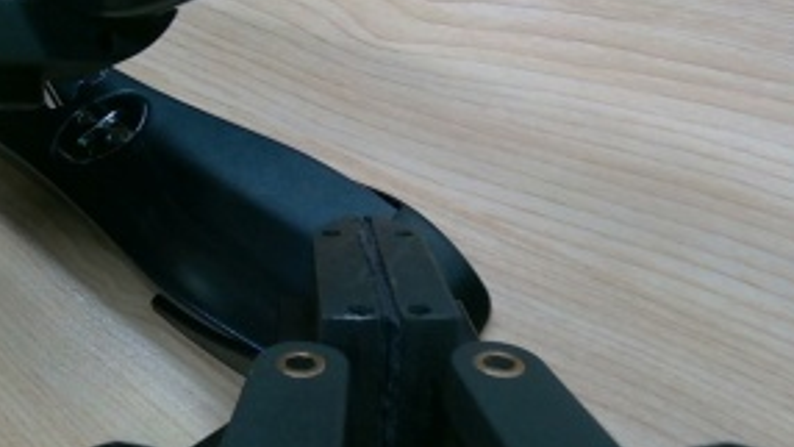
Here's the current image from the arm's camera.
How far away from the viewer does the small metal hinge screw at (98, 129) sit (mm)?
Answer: The small metal hinge screw at (98, 129) sits about 160 millimetres away.
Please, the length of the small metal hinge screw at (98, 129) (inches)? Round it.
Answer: 1 inch or so.
